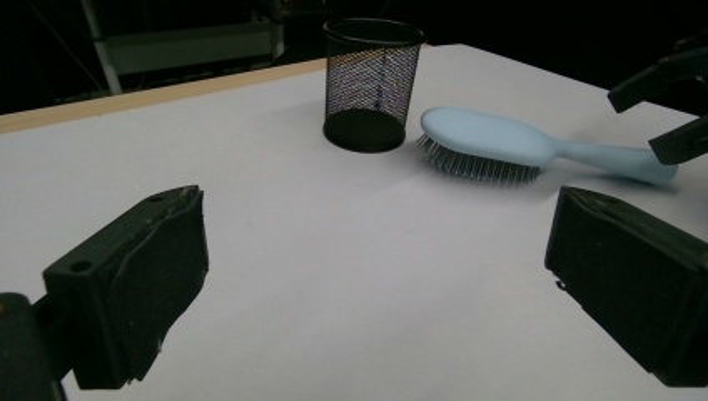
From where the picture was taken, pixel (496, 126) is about 12.3 in away.
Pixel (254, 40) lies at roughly 67.2 in from the camera.
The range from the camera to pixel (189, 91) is 18.4 in.
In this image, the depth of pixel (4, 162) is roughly 11.3 in.
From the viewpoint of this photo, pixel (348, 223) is 10.3 in away.
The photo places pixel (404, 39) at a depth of 13.0 in.
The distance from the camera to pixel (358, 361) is 7.1 in.
